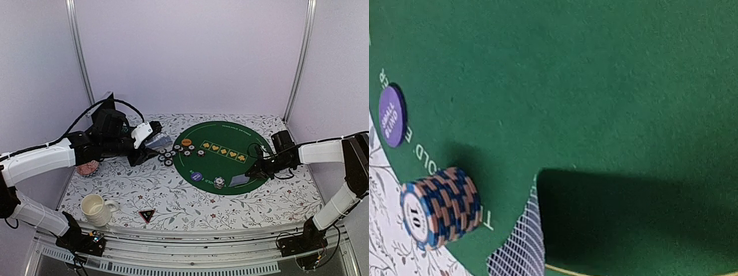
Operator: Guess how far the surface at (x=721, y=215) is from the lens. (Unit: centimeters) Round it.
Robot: Estimated at 10 centimetres.
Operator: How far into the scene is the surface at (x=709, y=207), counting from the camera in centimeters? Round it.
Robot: Roughly 10 centimetres.
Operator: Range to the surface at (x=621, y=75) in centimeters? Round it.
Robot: 12 centimetres.
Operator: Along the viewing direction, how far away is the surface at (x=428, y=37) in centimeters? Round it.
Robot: That's 20 centimetres.
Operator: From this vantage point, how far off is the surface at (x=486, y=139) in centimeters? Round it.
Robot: Close to 17 centimetres.
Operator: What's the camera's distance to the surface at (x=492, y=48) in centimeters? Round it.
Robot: I'd say 16 centimetres.
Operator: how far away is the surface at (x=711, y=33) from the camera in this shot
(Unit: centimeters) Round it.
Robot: Its depth is about 9 centimetres.
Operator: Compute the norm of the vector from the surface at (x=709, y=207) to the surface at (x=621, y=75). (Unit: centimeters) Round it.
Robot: Around 5 centimetres.
